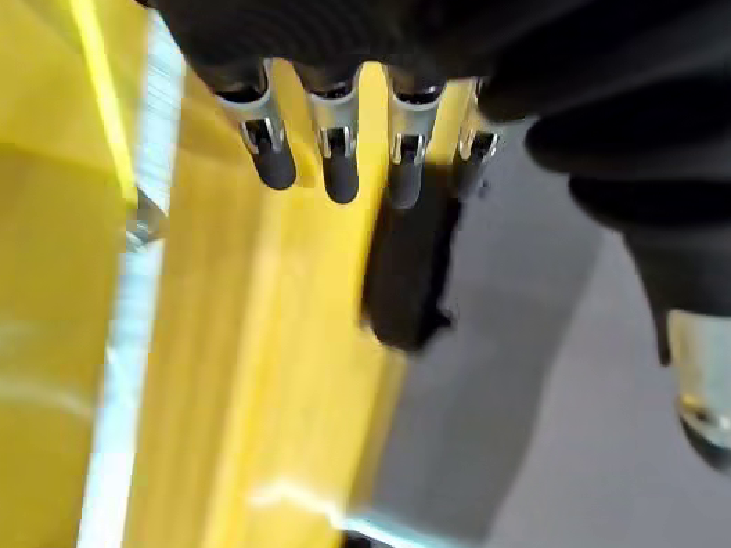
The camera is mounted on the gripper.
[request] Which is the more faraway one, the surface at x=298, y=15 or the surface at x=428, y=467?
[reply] surface at x=428, y=467
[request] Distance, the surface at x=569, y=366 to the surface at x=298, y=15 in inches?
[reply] 29.9
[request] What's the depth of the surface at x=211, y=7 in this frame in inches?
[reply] 2.7
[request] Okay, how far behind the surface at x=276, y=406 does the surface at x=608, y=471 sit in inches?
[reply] 18.0
